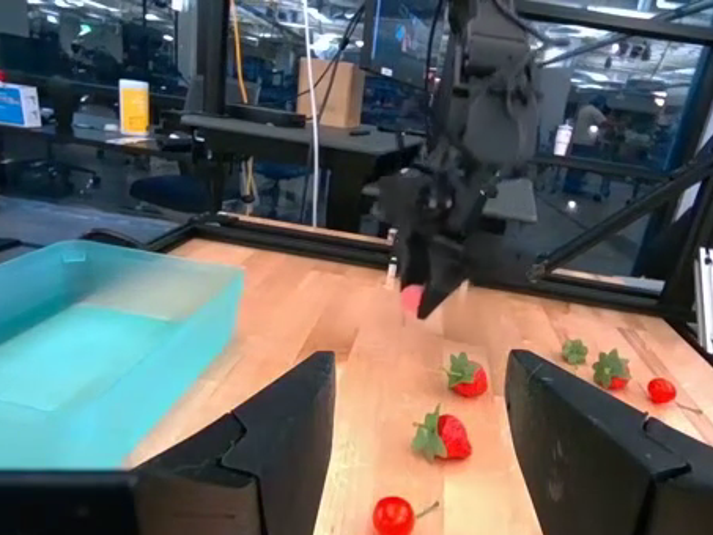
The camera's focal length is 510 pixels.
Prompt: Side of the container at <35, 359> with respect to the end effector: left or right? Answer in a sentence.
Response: For alignment with the container at <35, 359>, the direction of travel is left.

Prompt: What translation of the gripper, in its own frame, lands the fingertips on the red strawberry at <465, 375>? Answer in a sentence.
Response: The fingertips will meet the red strawberry at <465, 375> after a gripper-frame move of 7.0 cm to the right, 18.2 cm down and 32.4 cm forward.

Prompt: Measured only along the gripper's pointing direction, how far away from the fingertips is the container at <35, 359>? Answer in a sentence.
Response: The along-axis distance from the fingertips to the container at <35, 359> works out to 28.1 cm.

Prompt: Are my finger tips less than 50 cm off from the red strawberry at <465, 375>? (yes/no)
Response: yes

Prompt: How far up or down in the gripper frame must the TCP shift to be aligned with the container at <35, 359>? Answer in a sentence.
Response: In the tool frame, the vertical correction needed to align with the container at <35, 359> is 14.5 cm down.

